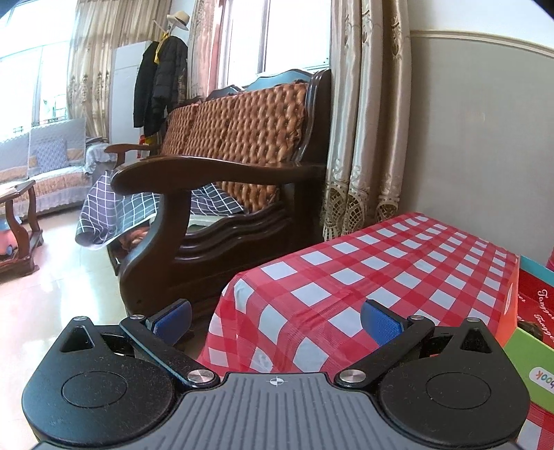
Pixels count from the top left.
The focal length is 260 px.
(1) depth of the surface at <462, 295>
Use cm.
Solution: ~27.2 cm
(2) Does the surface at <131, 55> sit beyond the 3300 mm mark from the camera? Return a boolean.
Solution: false
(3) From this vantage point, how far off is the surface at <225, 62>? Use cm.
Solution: ~142.2 cm
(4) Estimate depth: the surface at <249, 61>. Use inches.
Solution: ~49.3 in
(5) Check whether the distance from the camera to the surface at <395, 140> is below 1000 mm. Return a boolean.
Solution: true
